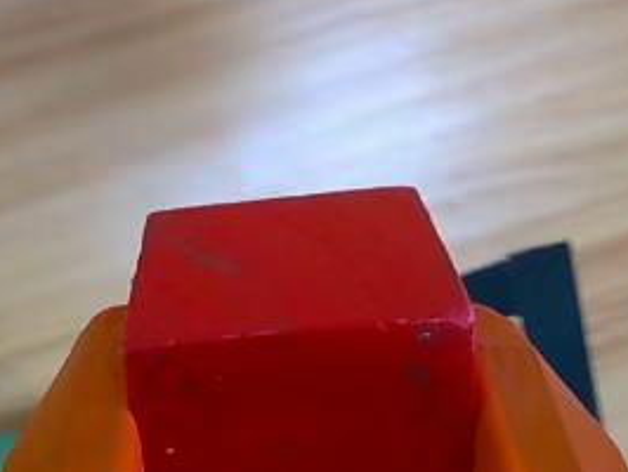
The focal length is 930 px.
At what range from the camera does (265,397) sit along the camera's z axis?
111 mm

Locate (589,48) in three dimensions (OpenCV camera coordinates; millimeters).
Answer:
(77, -52, 270)

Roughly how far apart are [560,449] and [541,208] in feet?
0.612

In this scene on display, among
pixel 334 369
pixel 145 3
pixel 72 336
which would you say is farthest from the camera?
pixel 72 336

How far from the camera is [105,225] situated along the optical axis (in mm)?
263

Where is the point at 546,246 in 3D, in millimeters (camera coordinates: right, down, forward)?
(70, 3, 289)

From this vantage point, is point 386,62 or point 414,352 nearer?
point 414,352

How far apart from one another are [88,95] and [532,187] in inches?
5.17

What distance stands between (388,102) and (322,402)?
0.542ft

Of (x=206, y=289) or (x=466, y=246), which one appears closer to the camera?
(x=206, y=289)

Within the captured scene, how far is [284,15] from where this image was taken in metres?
0.253

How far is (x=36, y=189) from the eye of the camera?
0.842 ft

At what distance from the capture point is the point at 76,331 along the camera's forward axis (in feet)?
0.894

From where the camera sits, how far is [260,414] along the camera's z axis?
0.367 ft

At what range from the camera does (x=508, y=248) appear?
287 millimetres

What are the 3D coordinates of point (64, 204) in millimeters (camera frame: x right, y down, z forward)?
(-71, -9, 260)

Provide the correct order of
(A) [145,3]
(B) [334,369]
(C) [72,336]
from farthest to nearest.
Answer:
(C) [72,336], (A) [145,3], (B) [334,369]

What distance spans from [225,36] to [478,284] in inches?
4.23

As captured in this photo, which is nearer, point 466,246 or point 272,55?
point 272,55

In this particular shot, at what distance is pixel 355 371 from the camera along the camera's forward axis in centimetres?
11.1

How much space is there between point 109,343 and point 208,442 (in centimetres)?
2.2

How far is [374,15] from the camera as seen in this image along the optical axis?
25.7 centimetres

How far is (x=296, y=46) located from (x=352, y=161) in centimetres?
3.7
